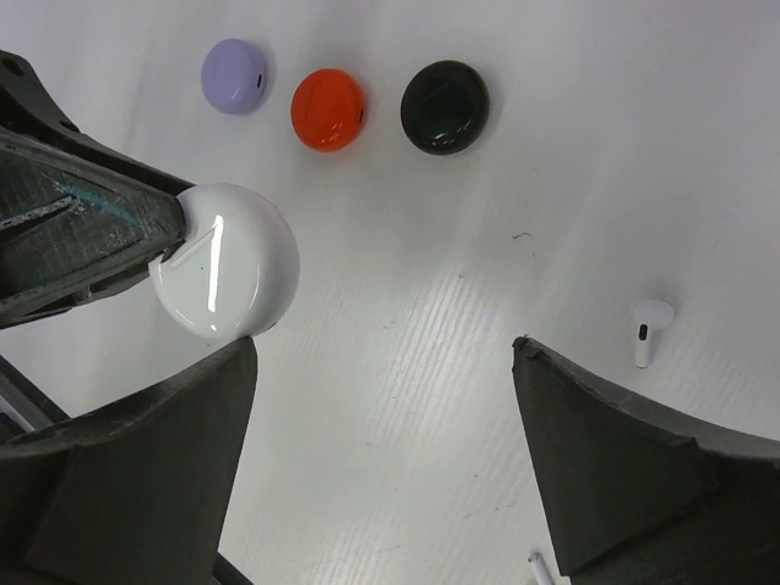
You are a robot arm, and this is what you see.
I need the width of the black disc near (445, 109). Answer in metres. 0.049 metres
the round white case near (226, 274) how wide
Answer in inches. 1.4 inches
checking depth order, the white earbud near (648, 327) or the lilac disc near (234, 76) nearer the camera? The white earbud
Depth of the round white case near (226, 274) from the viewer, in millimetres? 136 millimetres
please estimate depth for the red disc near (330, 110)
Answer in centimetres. 28.1 centimetres
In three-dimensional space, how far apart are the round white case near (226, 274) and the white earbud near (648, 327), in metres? 0.193 metres
